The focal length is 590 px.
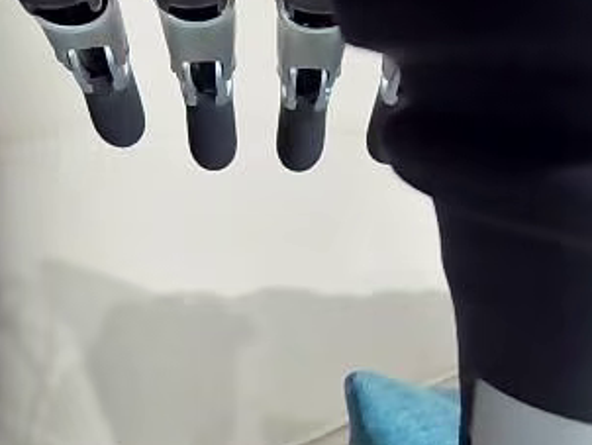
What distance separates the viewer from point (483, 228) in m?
0.063

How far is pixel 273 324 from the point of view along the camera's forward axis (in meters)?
0.351

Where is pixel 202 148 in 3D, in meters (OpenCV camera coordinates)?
(-0.030, -0.024, 0.195)

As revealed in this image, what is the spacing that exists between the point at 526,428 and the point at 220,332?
28.2 centimetres

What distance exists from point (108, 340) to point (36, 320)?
0.038 m

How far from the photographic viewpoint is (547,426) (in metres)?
0.066

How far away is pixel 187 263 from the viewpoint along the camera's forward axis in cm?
33.9

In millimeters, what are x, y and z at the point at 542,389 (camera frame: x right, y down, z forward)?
(28, 19, 65)

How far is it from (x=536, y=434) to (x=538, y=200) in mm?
29

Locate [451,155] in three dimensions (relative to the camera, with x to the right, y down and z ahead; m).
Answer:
(0.016, -0.007, 0.060)

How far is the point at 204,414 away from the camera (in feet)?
1.069

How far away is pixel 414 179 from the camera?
65 mm

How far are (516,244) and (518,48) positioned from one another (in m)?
0.020

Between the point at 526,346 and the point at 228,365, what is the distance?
28.7 centimetres

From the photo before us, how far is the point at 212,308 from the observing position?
0.339 meters

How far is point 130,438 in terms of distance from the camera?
1.026 ft

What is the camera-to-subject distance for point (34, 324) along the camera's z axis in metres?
0.315
